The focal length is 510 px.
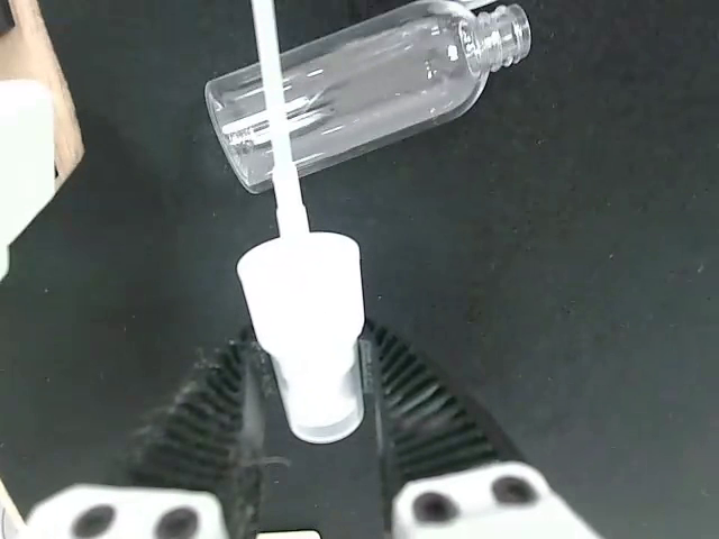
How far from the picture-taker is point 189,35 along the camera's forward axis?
18.7 cm

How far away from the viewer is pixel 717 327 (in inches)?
11.90

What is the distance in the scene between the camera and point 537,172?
234 mm

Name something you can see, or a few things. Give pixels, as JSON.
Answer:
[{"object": "thin dip tube", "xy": [271, 101]}]

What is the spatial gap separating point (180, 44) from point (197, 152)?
0.040 metres

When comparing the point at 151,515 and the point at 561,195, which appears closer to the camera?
the point at 151,515

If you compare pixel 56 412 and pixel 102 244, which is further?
pixel 56 412

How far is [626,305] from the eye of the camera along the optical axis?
28.4cm

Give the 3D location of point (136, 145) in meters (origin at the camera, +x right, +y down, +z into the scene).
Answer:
(-0.086, -0.047, 0.203)

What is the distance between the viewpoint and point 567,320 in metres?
0.283

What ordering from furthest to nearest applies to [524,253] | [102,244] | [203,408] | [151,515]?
1. [524,253]
2. [102,244]
3. [203,408]
4. [151,515]

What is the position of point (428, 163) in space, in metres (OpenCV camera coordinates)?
(0.034, -0.044, 0.225)

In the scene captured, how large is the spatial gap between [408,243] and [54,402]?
0.635ft

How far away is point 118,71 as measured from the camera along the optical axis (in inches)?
7.44

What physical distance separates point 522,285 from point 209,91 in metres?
0.180

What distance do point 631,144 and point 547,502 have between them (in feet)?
0.682

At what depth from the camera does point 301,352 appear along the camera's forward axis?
4.57 inches

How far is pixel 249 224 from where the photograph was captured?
0.744 feet
